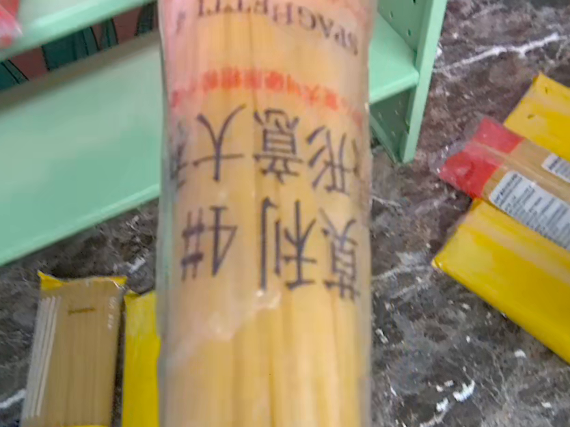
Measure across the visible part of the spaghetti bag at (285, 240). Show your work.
Actual size ≈ 3.9 cm
Edge pixels: (160, 240), (370, 240)
Apparent size = 370 - 160 = 210 px
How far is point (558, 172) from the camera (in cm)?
43.1
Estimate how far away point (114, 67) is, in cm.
46.2
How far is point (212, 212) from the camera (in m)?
0.079
